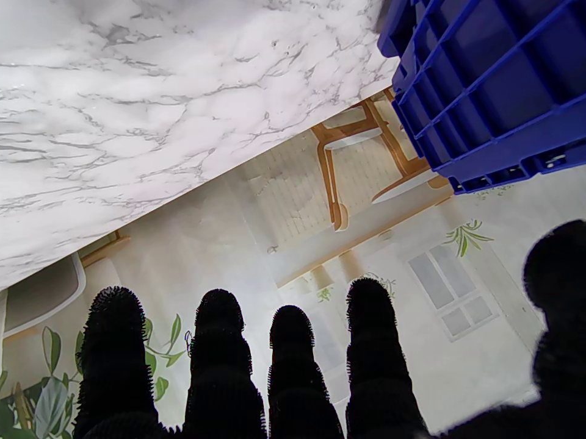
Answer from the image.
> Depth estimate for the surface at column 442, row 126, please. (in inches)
8.2 in
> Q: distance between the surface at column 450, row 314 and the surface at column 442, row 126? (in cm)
45.9 cm
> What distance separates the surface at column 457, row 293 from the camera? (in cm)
57.7 cm
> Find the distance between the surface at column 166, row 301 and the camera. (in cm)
49.8 cm
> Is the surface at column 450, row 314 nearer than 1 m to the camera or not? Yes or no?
Yes
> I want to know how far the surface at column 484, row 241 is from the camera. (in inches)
23.5 in
